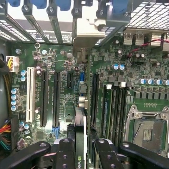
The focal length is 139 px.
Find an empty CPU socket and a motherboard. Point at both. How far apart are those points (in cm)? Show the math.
Empty CPU socket: at (147, 131), depth ≈ 23.3 cm
Motherboard: at (66, 67), depth ≈ 22.3 cm
Offset across the image ≈ 17.5 cm
Depth offset = 23.3 − 22.3 = 1.0 cm
Distance = √(offset across the image² + depth offset²) = √(17.5² + 1.0²) = 17.5 cm
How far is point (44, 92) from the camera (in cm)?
22.5
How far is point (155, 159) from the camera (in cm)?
8.2
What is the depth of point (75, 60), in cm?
22.2
